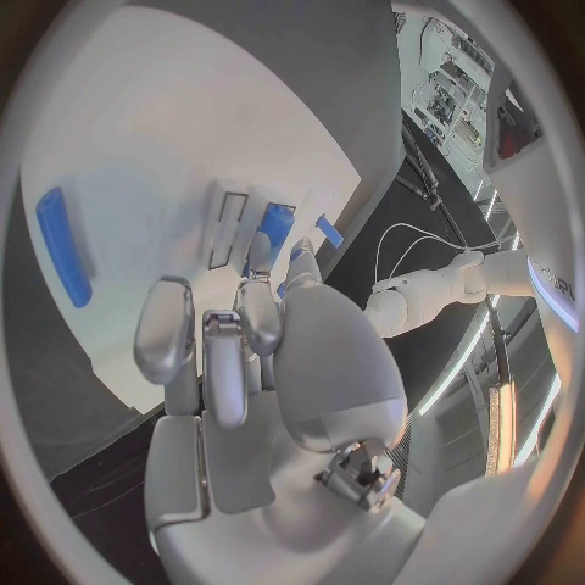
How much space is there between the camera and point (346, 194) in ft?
0.872

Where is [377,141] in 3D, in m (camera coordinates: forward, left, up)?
(0.215, -0.155, 0.208)

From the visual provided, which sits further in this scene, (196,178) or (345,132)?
(345,132)

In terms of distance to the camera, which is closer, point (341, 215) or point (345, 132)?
point (345, 132)

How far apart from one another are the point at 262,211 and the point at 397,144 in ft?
1.416

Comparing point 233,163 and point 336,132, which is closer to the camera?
point 233,163

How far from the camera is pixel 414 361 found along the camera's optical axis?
0.848m

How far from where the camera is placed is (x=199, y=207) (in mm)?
94

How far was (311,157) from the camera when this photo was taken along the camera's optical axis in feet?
0.462

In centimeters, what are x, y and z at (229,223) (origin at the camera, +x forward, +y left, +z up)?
(10.9, 4.1, 3.9)

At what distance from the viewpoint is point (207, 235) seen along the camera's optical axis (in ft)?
0.359

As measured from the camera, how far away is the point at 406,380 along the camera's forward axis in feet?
2.902

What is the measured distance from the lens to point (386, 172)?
38.0 centimetres

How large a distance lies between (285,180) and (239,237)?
0.202 feet

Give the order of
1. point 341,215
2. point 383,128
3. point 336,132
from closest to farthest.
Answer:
1. point 336,132
2. point 383,128
3. point 341,215

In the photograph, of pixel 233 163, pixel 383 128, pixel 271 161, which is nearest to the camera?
pixel 233 163

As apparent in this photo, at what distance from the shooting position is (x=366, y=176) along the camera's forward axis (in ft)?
0.919

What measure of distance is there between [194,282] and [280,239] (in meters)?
0.083

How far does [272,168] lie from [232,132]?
0.047m

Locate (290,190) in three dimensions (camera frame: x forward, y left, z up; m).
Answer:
(0.153, -0.003, 0.081)

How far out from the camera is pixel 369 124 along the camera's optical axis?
167 mm

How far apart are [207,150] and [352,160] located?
0.685ft

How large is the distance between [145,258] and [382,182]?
554 mm
